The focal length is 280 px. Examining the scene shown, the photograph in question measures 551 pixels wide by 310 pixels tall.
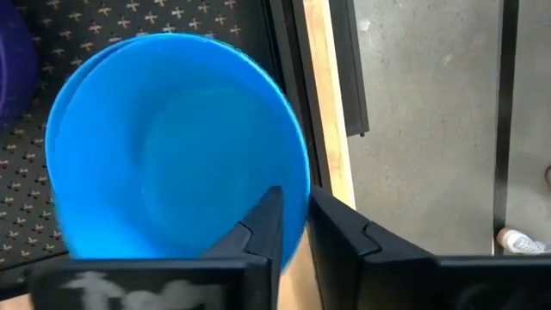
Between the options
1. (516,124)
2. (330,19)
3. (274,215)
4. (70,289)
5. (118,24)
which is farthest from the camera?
(516,124)

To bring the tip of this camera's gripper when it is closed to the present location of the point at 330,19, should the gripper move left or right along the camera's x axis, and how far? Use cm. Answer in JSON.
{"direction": "right", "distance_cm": 2.7}

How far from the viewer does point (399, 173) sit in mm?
1225

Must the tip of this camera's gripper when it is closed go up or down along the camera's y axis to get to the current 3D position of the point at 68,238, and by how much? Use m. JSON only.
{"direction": "down", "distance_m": 0.020}

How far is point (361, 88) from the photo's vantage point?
55.5cm

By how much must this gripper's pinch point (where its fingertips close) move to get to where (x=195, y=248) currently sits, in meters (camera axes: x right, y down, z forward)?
(-0.053, 0.033, 0.042)

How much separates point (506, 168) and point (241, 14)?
164.4 centimetres

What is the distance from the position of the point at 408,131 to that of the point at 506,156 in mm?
573

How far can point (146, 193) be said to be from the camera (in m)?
0.154

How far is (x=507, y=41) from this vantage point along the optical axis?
115.8 cm

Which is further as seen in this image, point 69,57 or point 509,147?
point 509,147

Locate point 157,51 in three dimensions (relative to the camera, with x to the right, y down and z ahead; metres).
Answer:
(-0.050, -0.043, 0.119)

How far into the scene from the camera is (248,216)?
7.9 centimetres

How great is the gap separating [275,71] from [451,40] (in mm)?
1226

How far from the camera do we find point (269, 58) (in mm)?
183

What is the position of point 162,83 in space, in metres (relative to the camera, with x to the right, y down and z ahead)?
(-0.053, -0.033, 0.133)

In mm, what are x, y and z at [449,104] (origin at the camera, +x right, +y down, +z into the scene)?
(745, -208, 1183)

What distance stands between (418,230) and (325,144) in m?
1.364

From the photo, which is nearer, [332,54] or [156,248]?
[156,248]

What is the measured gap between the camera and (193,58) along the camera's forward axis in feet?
0.394

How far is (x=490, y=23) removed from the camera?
112.0cm

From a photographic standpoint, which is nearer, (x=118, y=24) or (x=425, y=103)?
(x=118, y=24)

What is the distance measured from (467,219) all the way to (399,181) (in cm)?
48.6

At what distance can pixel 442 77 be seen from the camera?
1141 millimetres

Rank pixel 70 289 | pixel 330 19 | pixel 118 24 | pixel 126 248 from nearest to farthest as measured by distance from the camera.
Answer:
1. pixel 70 289
2. pixel 126 248
3. pixel 118 24
4. pixel 330 19

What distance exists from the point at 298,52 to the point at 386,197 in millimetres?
1205

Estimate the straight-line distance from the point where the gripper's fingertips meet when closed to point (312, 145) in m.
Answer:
0.088
